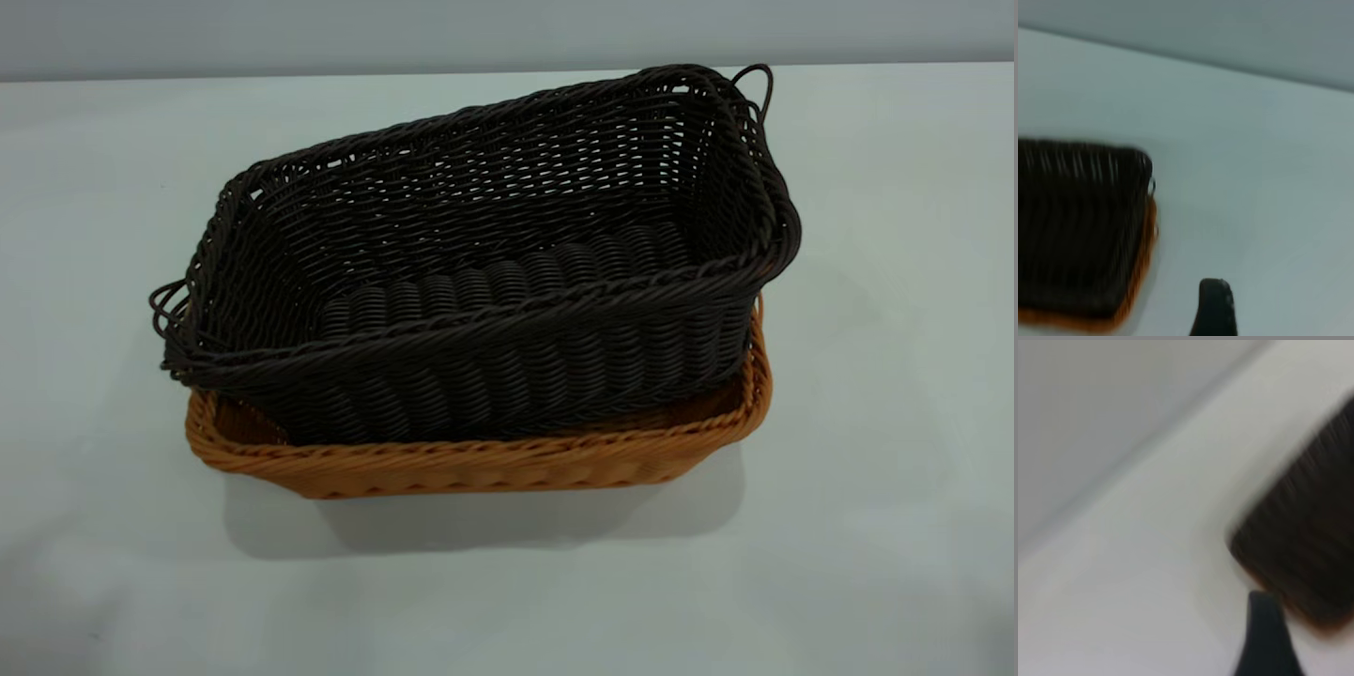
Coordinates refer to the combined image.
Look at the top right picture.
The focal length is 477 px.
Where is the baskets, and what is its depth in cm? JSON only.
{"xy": [1027, 225], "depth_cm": 67.0}
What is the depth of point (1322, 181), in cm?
69.5
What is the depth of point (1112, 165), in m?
0.621
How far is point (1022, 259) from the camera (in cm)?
64.9
